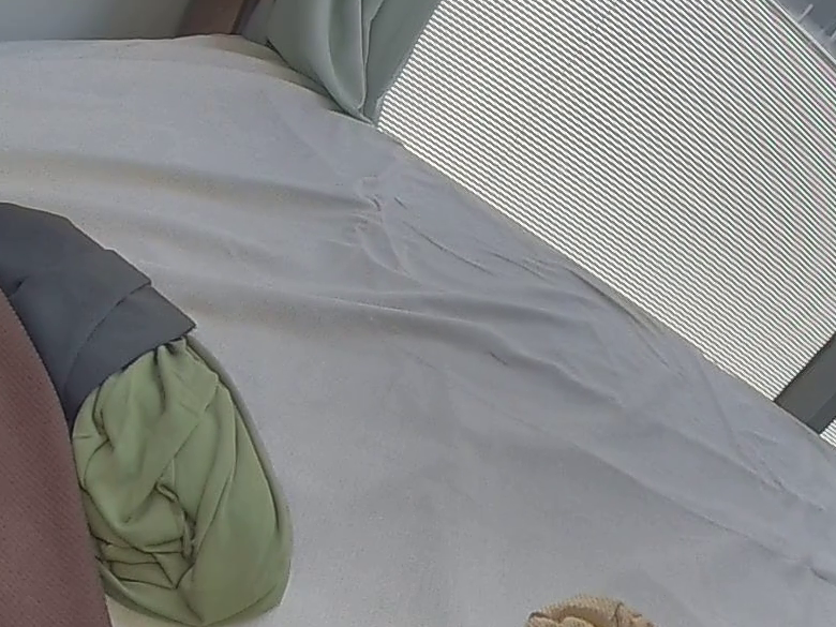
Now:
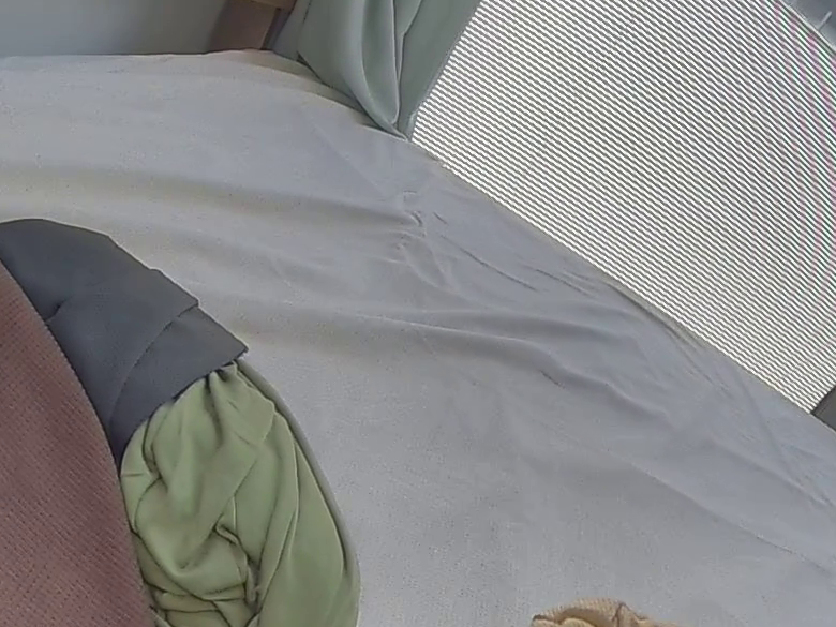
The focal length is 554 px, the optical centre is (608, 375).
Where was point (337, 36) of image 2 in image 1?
[304, 21]
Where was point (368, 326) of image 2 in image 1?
[317, 306]
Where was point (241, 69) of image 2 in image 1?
[207, 54]
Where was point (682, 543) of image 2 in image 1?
[620, 520]
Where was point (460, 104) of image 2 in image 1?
[428, 88]
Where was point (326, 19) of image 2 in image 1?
[294, 4]
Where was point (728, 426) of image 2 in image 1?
[681, 410]
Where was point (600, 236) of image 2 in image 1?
[564, 222]
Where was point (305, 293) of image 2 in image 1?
[258, 274]
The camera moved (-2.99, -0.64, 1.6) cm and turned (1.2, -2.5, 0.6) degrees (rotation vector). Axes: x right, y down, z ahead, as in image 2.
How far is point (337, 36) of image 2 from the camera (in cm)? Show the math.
In image 1: (304, 21)
Lens distortion: too large to triangulate
Depth ≈ 81.0 cm
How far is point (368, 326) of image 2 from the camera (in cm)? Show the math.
In image 1: (317, 306)
Lens distortion: too large to triangulate
Depth ≈ 41.4 cm
